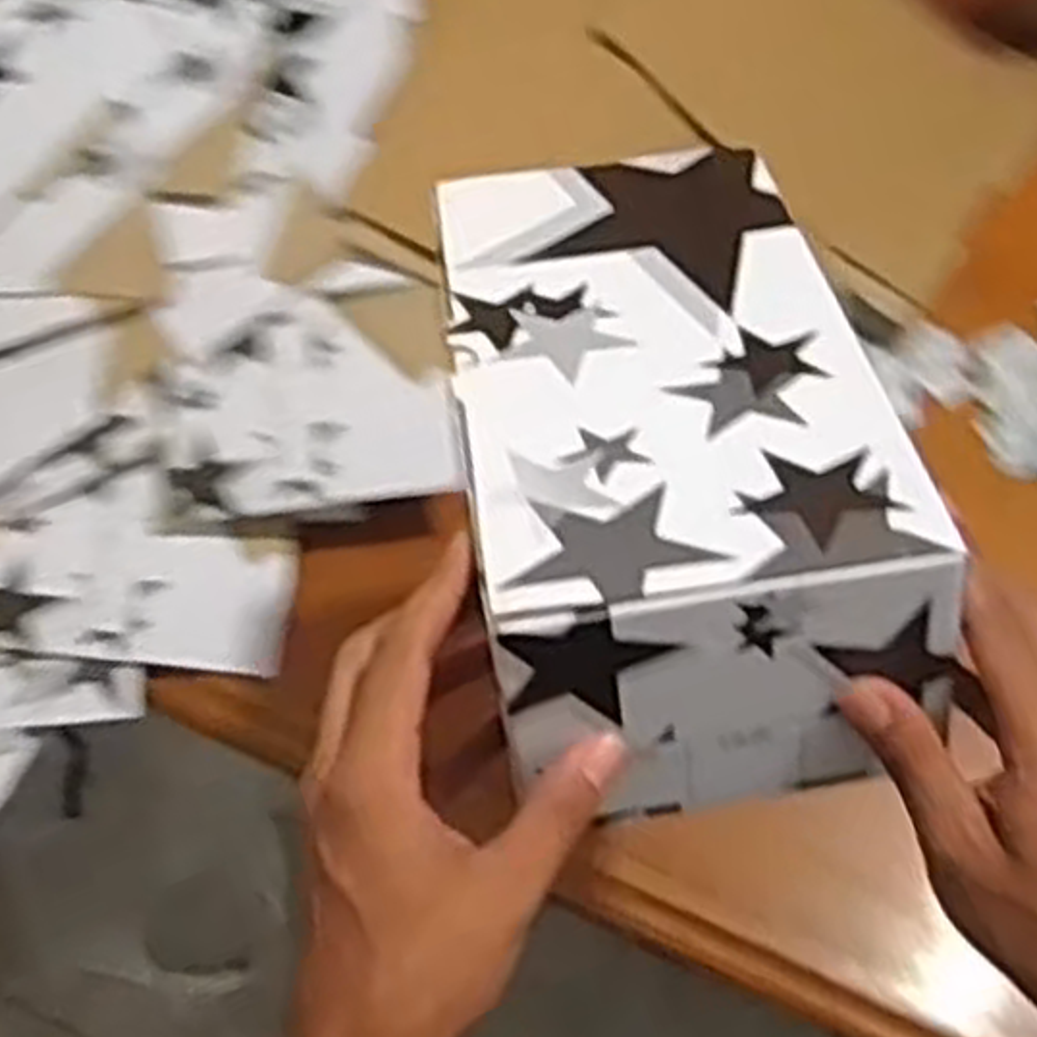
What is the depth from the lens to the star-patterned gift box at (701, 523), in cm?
53.7
